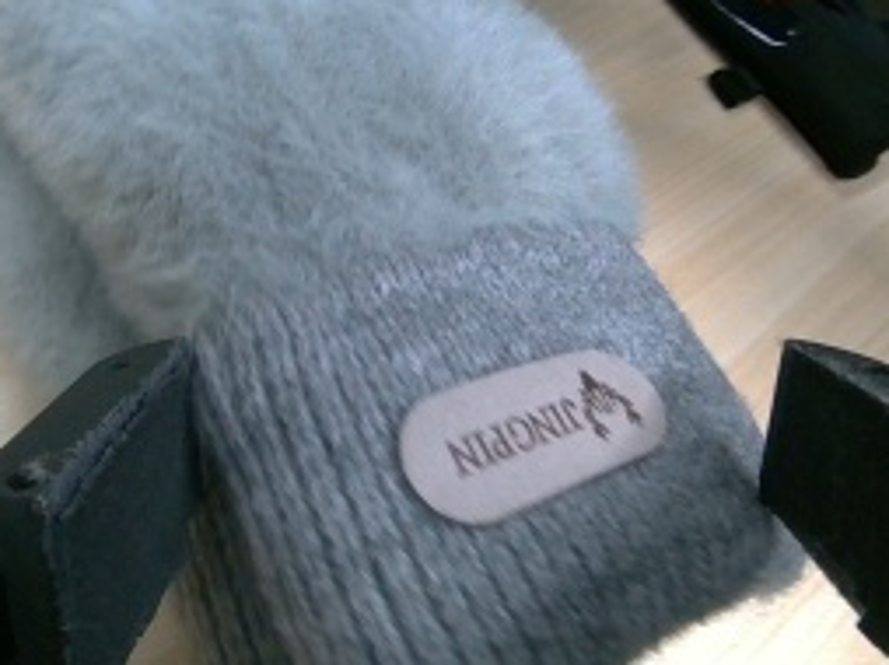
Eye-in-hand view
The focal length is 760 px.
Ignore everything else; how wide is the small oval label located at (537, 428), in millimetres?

My estimate is 16 millimetres.

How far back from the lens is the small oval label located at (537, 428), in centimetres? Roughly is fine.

Somewhere near 9 centimetres.

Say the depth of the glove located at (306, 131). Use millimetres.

About 118 millimetres from the camera.

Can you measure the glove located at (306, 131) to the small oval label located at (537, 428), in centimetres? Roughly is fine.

approx 6 centimetres

